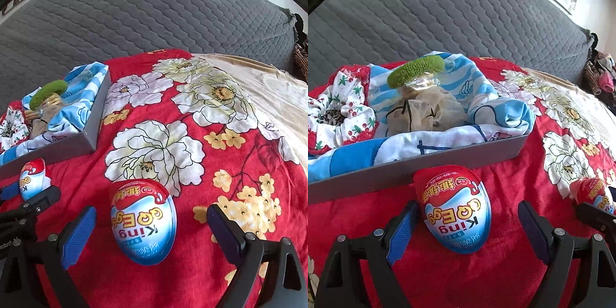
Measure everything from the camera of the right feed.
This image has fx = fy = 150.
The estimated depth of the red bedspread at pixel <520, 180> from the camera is 6 in.
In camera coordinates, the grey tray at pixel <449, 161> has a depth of 5 in.
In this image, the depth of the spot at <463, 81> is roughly 10 in.
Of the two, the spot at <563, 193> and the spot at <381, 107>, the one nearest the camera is the spot at <563, 193>.
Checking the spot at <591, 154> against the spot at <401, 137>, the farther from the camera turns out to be the spot at <591, 154>.
